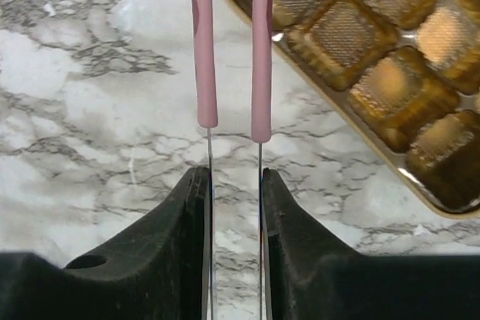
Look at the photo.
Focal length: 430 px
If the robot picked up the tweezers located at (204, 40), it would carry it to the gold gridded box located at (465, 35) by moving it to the right in the frame.
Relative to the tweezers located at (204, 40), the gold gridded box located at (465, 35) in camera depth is farther.
